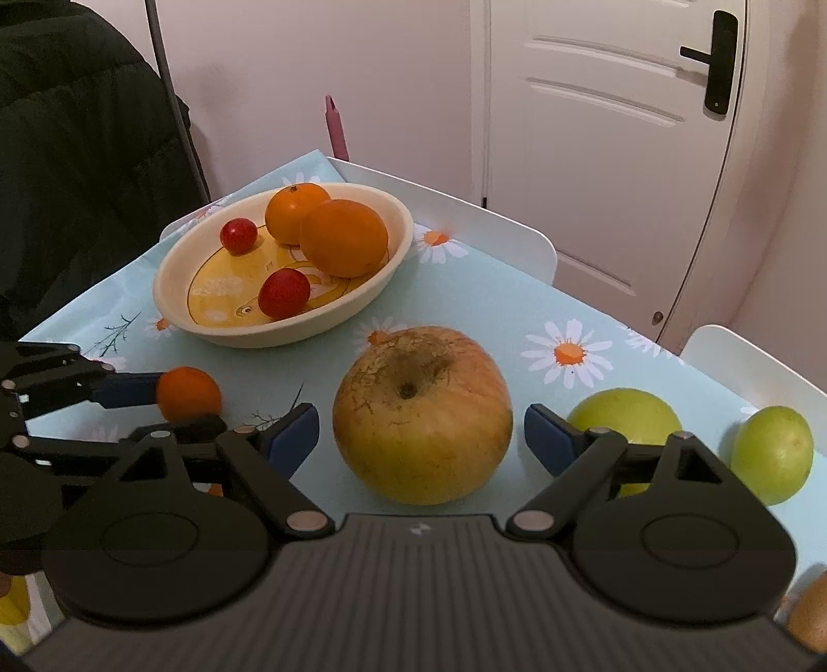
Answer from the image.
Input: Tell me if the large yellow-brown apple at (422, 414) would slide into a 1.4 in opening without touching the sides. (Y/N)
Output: N
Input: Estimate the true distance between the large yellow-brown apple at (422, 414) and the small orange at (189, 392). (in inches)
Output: 4.9
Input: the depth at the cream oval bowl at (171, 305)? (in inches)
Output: 8.9
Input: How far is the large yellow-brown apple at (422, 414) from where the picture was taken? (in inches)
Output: 4.6
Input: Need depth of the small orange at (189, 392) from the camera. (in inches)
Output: 6.5
